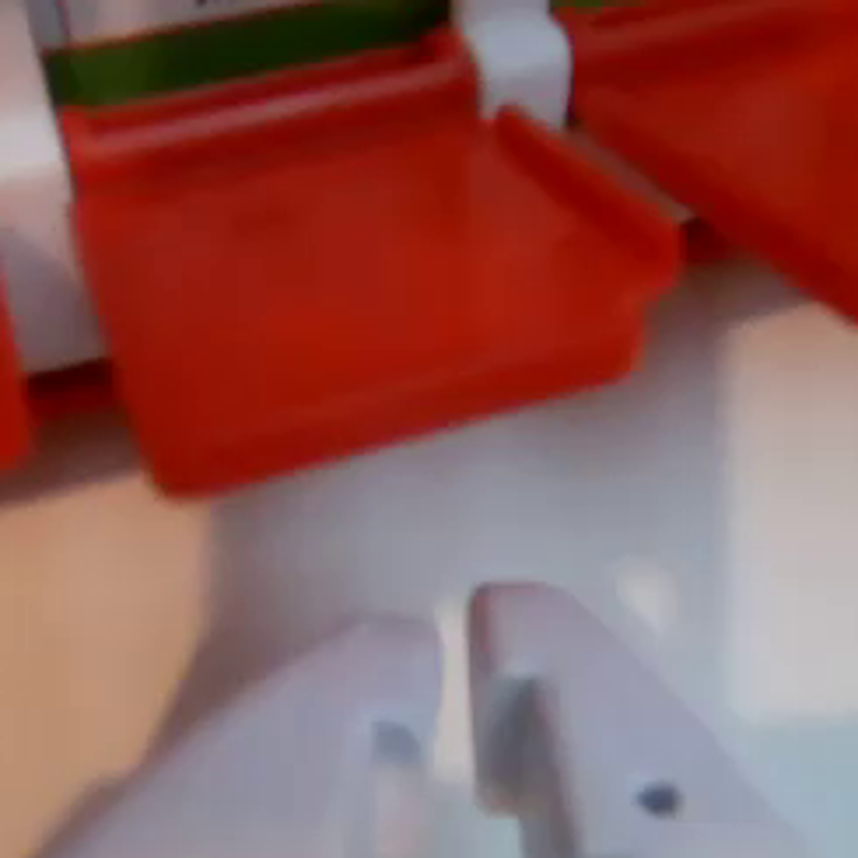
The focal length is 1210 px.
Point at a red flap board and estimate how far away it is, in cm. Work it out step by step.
Position in the image: (341, 260)
Opposite edges: (102, 313), (608, 173)
Apparent size = sqrt((608 - 102)^2 + (313 - 173)^2) = 525 px
Physical size: about 2.7 cm
Depth = focal length * physical size / apparent size = 1210 * 2.7 / 525 = 6.2 cm
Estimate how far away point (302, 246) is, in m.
0.063
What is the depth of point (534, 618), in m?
0.078
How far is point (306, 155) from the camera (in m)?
0.072
